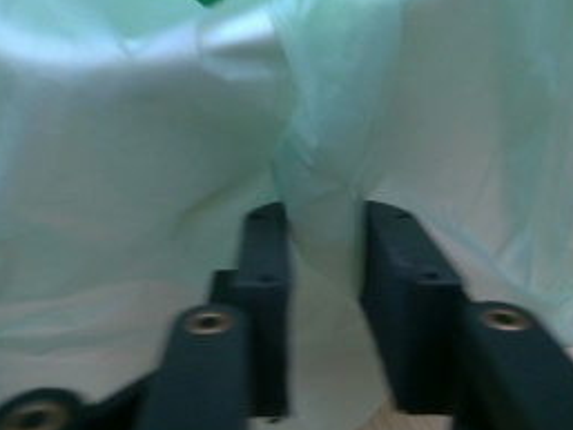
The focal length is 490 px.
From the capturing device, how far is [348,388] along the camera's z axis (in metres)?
0.15

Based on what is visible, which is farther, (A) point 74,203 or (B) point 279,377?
(A) point 74,203

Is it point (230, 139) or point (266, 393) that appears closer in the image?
point (266, 393)

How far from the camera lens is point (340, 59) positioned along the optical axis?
82mm

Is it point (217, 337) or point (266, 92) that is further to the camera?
point (266, 92)

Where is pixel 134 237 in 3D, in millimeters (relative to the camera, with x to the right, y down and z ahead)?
(-35, 5, 112)

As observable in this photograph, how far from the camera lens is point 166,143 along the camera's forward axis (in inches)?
3.77

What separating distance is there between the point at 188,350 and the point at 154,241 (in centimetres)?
5.7

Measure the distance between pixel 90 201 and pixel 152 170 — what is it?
0.052 feet

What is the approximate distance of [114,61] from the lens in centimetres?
8.6

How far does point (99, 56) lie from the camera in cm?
8.7

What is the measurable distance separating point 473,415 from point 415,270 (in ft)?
0.07

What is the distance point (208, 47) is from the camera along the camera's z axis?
8.5cm

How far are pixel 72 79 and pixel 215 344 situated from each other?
0.188ft

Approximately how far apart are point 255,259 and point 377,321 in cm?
2.5

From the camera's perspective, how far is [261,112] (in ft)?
0.30

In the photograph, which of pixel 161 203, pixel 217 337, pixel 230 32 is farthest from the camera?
pixel 161 203

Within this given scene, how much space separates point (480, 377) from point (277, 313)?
0.092ft

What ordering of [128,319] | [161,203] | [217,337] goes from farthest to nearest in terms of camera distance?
[128,319]
[161,203]
[217,337]

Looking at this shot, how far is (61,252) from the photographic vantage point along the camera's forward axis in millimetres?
112

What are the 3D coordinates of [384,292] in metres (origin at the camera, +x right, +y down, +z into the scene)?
(0.016, 0.013, 0.080)

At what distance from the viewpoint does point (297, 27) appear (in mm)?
84

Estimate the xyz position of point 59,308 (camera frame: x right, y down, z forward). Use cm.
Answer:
(-5.8, 2.4, 12.3)
